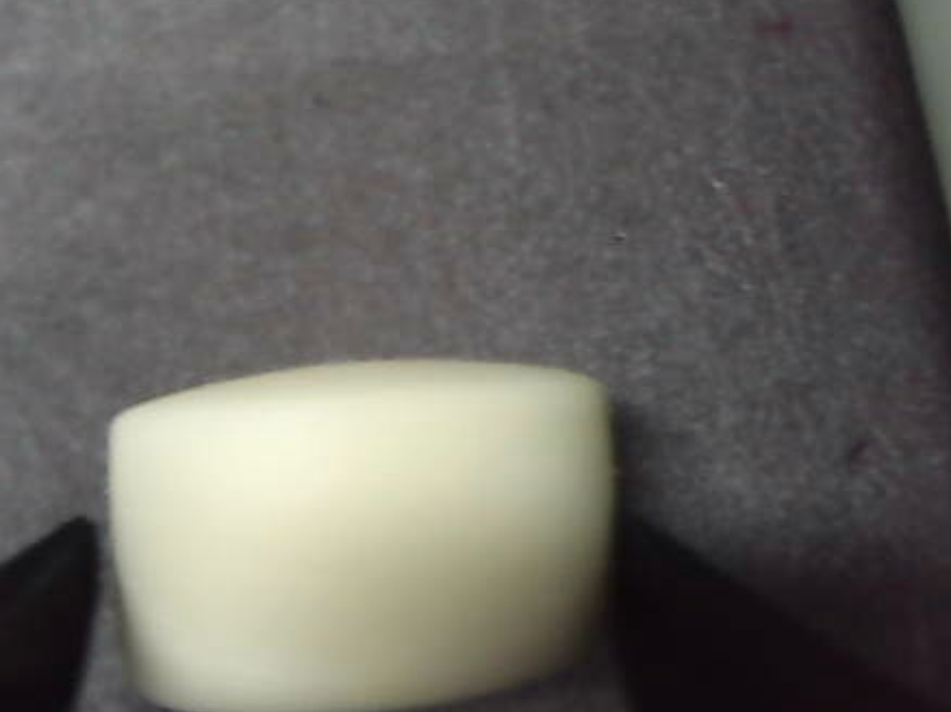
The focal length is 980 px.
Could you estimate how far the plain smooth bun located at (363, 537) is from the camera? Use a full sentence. The plain smooth bun located at (363, 537) appears at a camera distance of 9.9 cm.
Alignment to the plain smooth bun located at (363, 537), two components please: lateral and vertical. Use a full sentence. To point right at the plain smooth bun located at (363, 537), I need to shift 0.1 cm right and 1.5 cm up.
